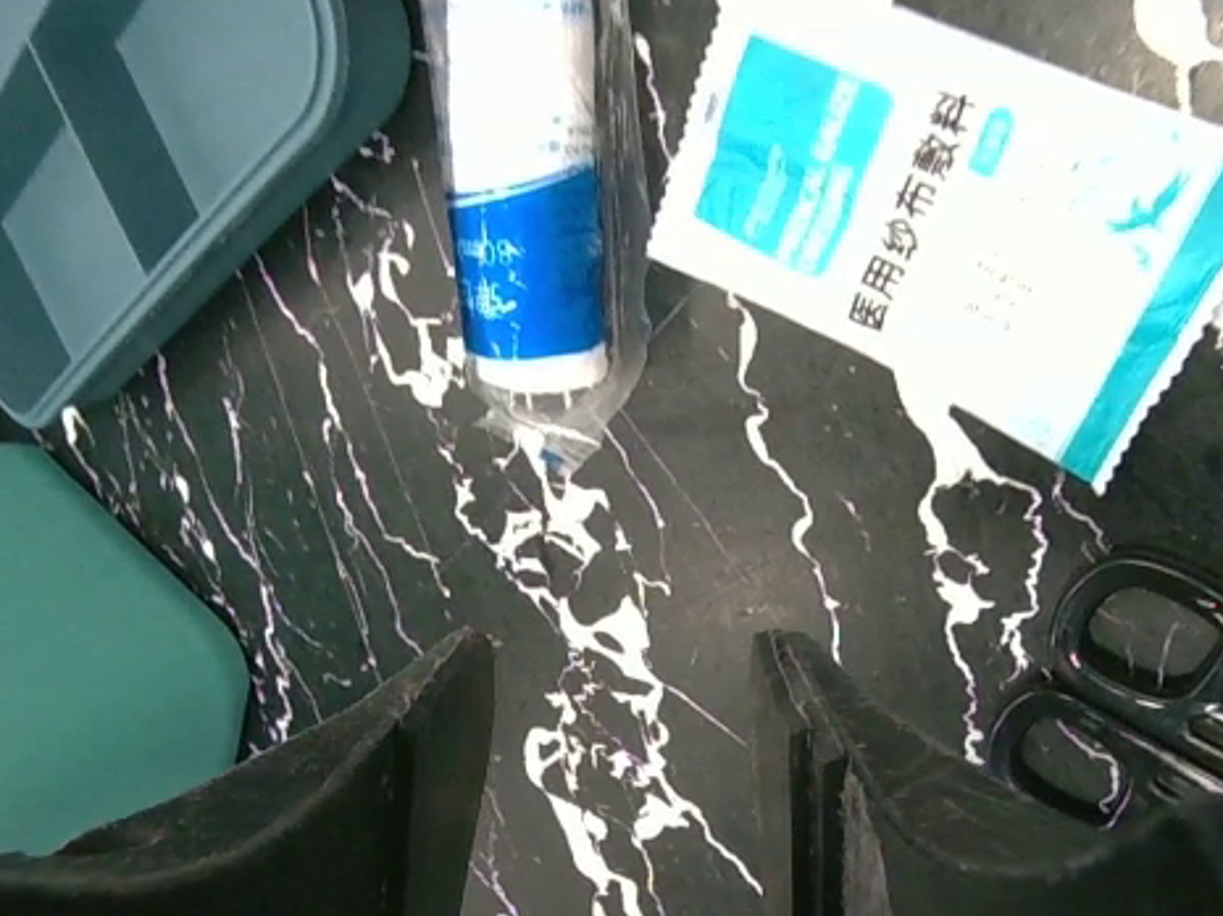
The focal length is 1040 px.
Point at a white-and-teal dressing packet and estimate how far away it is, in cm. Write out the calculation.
Position in the image: (1016, 232)
Opposite edges: (688, 128), (1204, 324)
Apparent size = sqrt((1204 - 688)**2 + (324 - 128)**2) = 552 px
True size ~ 10.1 cm
Depth = focal length * true size / apparent size = 1040 * 10.1 / 552 = 19.0 cm
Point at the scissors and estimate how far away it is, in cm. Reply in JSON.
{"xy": [1190, 735], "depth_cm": 18.3}
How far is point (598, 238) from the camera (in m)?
0.213
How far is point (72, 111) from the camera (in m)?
0.275
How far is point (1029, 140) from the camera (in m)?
0.169
